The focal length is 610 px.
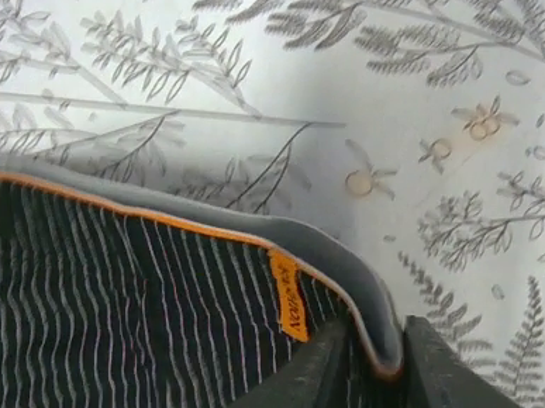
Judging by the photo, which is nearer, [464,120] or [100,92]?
[464,120]

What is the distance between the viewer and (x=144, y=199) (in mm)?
203

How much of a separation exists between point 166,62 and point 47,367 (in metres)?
0.113

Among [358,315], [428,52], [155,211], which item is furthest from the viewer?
[155,211]

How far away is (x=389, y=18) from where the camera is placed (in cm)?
18.1

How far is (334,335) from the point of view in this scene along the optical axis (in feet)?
0.414

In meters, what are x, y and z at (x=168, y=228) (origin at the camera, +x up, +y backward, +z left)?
(-0.008, -0.199, 0.032)

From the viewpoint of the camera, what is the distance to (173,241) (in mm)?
198

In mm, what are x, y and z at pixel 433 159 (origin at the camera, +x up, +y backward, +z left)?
(14, -185, -50)

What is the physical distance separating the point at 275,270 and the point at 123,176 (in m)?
0.061

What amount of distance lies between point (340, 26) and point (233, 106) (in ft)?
0.134

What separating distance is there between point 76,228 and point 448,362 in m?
0.141

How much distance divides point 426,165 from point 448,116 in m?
0.016

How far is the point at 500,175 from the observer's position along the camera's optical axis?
0.181 m

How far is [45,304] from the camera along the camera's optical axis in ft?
0.714

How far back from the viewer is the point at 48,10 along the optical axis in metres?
0.205

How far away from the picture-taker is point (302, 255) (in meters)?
0.170

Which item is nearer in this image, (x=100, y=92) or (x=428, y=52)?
(x=428, y=52)

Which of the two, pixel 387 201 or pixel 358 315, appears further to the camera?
pixel 387 201

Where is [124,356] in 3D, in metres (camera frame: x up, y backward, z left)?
(-0.052, -0.213, 0.049)

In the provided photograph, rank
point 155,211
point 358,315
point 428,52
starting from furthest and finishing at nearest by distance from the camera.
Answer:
point 155,211 > point 428,52 > point 358,315

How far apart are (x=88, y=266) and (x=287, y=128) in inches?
3.14

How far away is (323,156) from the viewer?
19.3 cm
